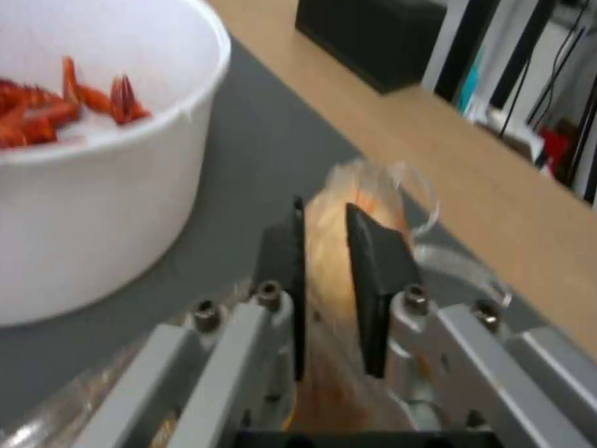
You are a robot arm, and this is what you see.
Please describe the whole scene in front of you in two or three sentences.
A white container with reddish-orange pieces inside sits on a dark grey surface at the left. In the middle, two dark gripper fingers on metal arms point towards a pale orange item in clear plastic. Behind them are a light wooden surface, a black box-like object and some blurry clutter with cables.
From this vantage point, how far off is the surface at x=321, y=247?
19.6 cm
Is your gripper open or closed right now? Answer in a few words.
Partly open
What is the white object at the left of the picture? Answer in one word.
Bowl
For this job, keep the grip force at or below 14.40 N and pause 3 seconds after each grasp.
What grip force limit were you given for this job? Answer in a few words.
14.40 N
